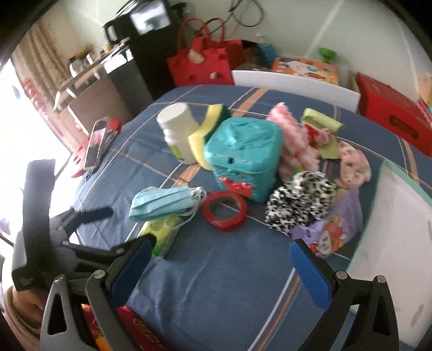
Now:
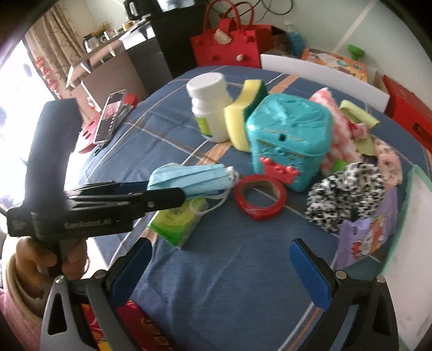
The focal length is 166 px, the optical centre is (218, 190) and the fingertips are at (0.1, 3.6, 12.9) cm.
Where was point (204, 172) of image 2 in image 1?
[172, 194]
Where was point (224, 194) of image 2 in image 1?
[192, 211]
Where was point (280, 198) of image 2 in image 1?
[241, 210]
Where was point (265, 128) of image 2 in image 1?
[217, 153]
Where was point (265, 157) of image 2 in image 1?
[223, 176]
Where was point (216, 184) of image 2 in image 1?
[182, 203]
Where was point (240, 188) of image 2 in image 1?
[207, 204]
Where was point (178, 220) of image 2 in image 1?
[158, 235]
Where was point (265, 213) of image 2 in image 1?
[229, 224]
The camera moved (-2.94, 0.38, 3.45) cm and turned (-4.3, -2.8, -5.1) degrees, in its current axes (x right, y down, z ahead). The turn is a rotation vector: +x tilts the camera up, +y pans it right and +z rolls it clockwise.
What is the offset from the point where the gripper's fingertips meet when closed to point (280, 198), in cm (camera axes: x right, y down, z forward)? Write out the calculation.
Match in image 1: (241, 210)
Lens distortion: too large to triangulate
Depth ≈ 17.0 cm
Right of the camera ≈ 6.6 cm
Down from the camera ≈ 0.9 cm
From the fingertips = (right, down, depth) - fingertips = (6.6, 0.9, 17.0) - (0.1, 3.6, 12.9) = (6.5, -2.7, 4.1) cm
Between the fingers? no
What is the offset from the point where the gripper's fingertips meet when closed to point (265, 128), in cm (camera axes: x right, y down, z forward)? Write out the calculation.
Match in image 1: (217, 153)
Lens distortion: too large to triangulate
Depth ≈ 13.3 cm
Right of the camera ≈ 4.1 cm
Down from the camera ≈ -5.4 cm
From the fingertips = (right, down, depth) - fingertips = (4.1, -5.4, 13.3) - (0.1, 3.6, 12.9) = (4.0, -9.0, 0.4) cm
Between the fingers? no
